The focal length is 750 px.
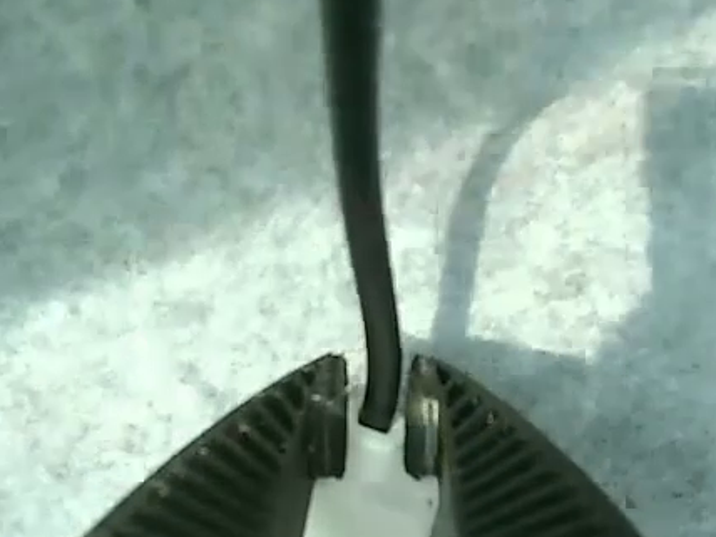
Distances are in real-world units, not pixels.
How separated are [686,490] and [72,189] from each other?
13.1 cm

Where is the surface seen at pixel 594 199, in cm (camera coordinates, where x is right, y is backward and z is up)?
(4.1, -12.8, 1.2)

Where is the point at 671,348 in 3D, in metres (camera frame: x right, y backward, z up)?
(0.058, -0.137, -0.015)

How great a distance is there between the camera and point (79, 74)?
0.427 feet

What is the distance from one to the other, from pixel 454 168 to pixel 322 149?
23mm

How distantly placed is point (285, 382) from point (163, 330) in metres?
0.04

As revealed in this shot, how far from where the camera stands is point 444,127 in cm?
12.6

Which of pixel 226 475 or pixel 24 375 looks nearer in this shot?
pixel 226 475

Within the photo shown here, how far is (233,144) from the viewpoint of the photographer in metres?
0.13

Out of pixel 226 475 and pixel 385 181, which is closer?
pixel 226 475

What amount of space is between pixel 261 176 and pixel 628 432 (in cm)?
8.5

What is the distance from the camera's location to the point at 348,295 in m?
0.14

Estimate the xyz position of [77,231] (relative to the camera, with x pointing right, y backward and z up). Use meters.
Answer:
(-0.051, -0.142, 0.007)

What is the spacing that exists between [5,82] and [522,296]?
9.7cm

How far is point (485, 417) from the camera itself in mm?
112

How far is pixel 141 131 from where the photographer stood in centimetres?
13.3

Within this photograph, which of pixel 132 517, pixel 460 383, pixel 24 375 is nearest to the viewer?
pixel 132 517

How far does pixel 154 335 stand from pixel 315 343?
1.22 inches

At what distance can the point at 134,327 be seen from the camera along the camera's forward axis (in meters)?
0.15

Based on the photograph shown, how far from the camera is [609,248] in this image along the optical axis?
131mm

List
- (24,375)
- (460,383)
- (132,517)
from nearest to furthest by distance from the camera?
(132,517) < (460,383) < (24,375)

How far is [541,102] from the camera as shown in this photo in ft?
0.40

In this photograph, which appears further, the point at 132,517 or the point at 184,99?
the point at 184,99
